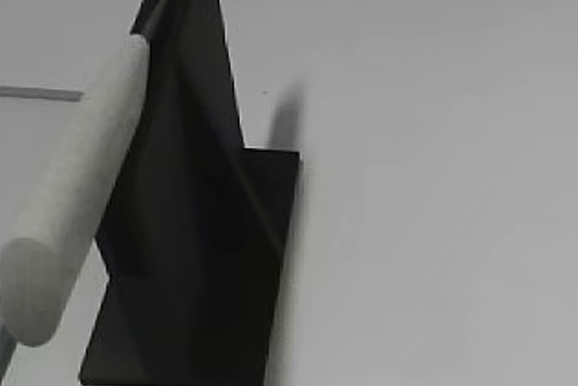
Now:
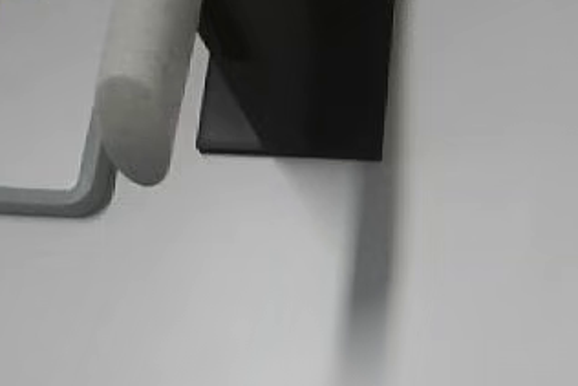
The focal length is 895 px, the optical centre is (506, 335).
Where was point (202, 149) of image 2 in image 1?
[84, 381]
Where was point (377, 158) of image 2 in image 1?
out of view
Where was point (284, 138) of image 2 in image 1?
[168, 366]
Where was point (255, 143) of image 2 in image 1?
[138, 372]
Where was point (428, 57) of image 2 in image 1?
[312, 304]
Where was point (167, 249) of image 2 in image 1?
out of view
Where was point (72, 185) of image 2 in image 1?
out of view
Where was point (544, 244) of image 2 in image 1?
out of view
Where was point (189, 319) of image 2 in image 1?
out of view
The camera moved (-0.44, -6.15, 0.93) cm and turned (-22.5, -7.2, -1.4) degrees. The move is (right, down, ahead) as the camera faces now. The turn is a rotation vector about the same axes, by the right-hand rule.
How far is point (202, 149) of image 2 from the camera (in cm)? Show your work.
Match in image 1: (84, 381)
Lens distortion: small
Corrected for the turn = (84, 381) rotated by (22.5, 7.2, 1.4) degrees = (198, 14)
Disparity in y = 14 − 149 = -135 px
Pixels from centre = 14 − 335 = -321 px
Depth = (focal length × move down − pixels from centre × move ahead) ÷ disparity = (895 × (-6.15) − (-321) × 0.93) ÷ (-135) = (-5504.25 − (-298.53)) ÷ (-135) = -5205.72 ÷ (-135) = 38.6 cm
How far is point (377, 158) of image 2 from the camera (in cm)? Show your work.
Match in image 1: out of view, so can't triangulate
Estimated depth ≈ 37.9 cm
